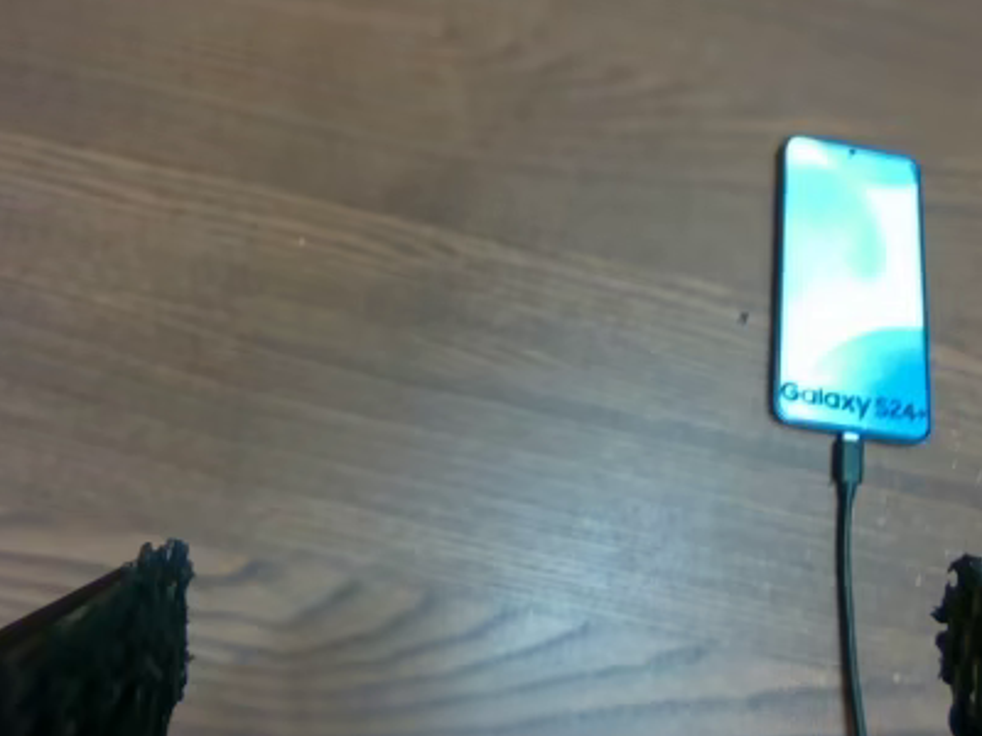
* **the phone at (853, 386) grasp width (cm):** 7.5
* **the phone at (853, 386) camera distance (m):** 0.366
